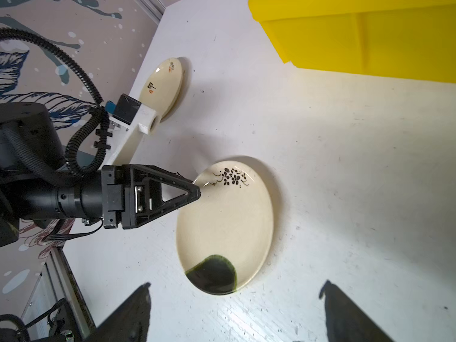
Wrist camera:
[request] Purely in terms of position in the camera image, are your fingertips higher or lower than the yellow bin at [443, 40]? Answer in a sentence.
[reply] The fingertips are lower in the camera image.
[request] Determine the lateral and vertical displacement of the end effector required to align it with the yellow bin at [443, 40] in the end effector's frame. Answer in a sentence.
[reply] I'd say 0.145 m to the right and 0.105 m up.
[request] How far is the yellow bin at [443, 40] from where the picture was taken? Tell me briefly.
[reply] Close to 0.144 m.
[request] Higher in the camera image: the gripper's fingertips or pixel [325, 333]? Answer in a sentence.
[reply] In the camera image, the gripper's fingertips appear higher than pixel [325, 333].
